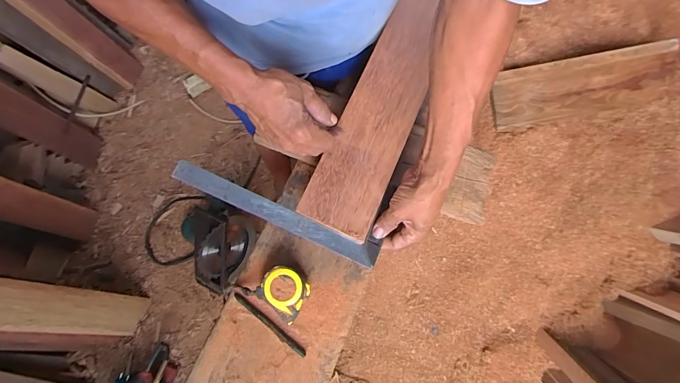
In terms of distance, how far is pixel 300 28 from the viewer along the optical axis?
48.9cm

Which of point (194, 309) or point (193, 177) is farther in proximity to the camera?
point (194, 309)

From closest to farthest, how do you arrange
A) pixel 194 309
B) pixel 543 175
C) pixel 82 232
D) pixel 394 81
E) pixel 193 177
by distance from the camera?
pixel 193 177
pixel 394 81
pixel 543 175
pixel 194 309
pixel 82 232

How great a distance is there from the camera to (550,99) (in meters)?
0.704

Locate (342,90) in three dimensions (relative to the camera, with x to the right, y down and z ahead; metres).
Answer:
(0.006, -0.193, 0.664)

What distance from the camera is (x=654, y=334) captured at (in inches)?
26.12

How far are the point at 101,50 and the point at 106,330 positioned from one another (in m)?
0.889

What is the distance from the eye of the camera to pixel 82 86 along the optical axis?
1167 millimetres

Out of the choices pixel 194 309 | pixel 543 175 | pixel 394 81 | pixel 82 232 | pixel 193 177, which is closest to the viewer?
pixel 193 177

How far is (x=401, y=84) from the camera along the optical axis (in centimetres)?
55.4

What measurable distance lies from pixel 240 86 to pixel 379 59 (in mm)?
259

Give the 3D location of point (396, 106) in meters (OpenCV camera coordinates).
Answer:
(0.088, -0.131, 0.542)

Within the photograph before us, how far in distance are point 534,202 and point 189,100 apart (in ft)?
3.724

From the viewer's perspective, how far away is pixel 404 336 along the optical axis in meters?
0.805

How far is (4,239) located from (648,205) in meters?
1.550

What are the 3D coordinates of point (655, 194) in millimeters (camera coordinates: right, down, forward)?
(612, 7, 678)

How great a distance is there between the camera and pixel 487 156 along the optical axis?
1.933 ft

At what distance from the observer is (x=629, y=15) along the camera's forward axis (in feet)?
2.592

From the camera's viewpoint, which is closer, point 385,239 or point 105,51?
point 385,239

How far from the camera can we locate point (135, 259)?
3.606 feet

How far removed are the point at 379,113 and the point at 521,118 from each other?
0.354m

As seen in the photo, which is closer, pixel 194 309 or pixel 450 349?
pixel 450 349

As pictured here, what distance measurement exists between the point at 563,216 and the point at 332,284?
1.741 feet
